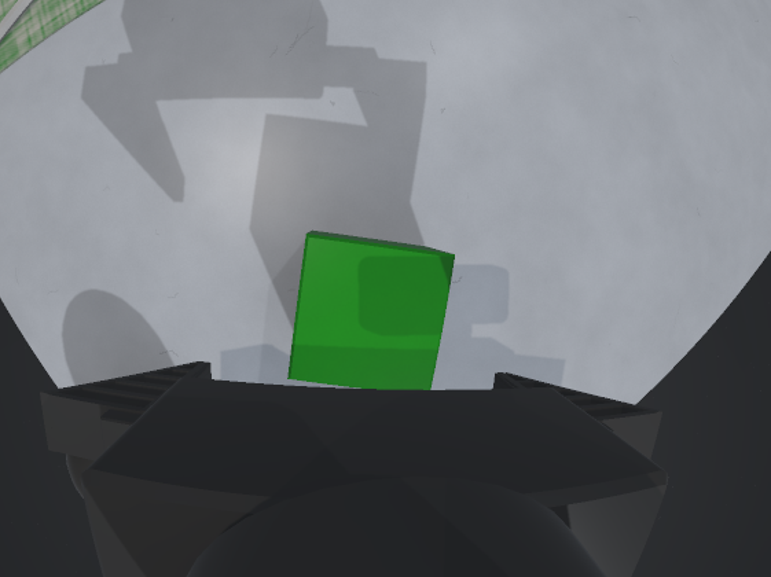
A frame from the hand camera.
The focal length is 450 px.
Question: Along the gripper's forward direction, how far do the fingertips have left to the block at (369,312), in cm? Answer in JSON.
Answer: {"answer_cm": 1.3}

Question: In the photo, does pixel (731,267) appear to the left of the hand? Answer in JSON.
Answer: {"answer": false}

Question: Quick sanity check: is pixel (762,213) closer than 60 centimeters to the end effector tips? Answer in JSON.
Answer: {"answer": true}

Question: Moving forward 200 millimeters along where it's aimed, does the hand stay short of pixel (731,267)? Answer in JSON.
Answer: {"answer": false}

